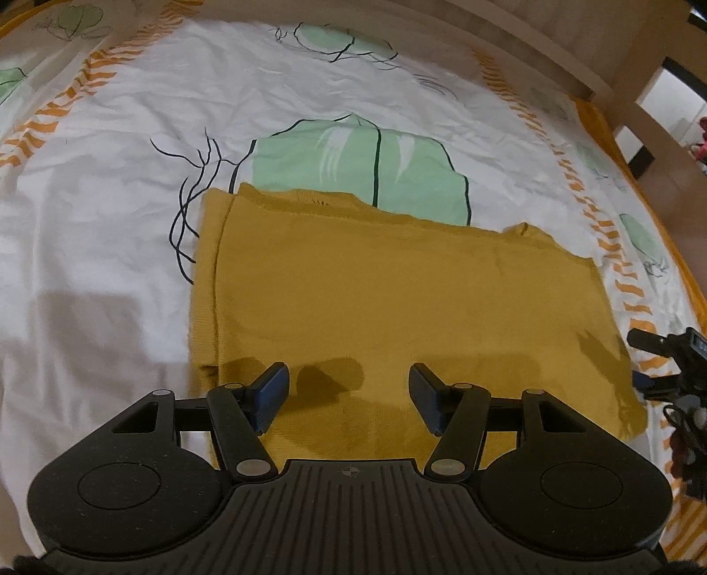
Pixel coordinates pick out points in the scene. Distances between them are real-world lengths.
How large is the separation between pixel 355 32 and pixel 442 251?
0.64 meters

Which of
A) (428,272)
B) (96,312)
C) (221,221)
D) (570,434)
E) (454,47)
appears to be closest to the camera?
(570,434)

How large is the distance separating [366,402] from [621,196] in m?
0.76

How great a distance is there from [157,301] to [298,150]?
7.37 inches

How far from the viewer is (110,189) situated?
0.663 feet

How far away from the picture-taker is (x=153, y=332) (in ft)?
0.53

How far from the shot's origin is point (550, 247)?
0.30 metres

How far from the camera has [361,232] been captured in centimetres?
24.6

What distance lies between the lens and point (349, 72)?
0.43 m

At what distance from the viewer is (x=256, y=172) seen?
26.1cm

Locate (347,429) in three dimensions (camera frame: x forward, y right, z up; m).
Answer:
(0.164, -0.001, -0.070)

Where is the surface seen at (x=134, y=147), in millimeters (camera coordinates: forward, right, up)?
(234, -197, 137)

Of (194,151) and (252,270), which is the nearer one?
(252,270)

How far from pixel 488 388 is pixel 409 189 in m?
0.20

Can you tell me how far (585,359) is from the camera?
23.5 cm

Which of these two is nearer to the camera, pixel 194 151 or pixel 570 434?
pixel 570 434

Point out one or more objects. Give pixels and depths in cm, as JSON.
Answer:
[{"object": "mustard garment", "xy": [397, 309], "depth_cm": 21.3}, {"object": "bed sheet", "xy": [102, 247], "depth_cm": 17.6}]

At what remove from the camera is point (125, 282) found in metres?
0.17
